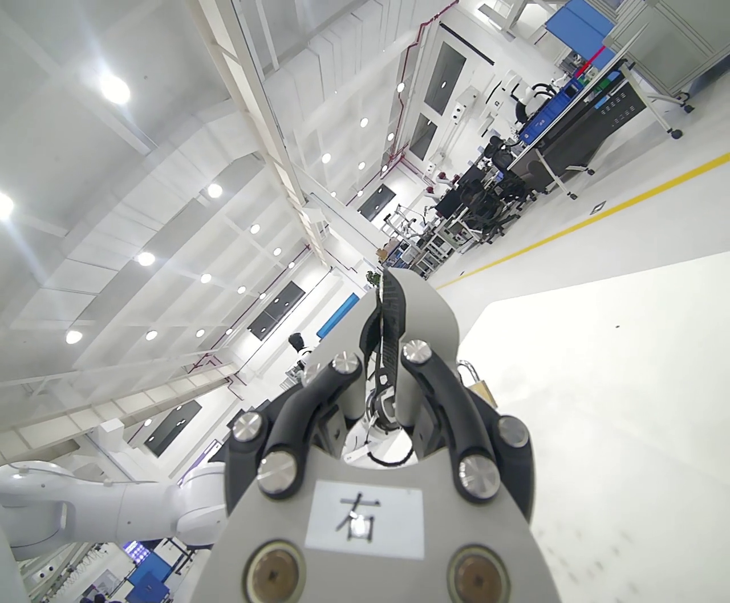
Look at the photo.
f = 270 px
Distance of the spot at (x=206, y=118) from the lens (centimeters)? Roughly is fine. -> approx. 293 centimeters
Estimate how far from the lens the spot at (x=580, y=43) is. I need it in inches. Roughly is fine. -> approx. 185 inches
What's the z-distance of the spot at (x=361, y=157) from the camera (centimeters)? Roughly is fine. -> approx. 670 centimeters
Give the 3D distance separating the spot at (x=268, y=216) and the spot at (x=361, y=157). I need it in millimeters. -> approx. 2848 millimeters
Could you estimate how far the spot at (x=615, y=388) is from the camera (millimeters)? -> approx. 286 millimeters
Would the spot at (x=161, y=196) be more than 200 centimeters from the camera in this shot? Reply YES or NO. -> YES
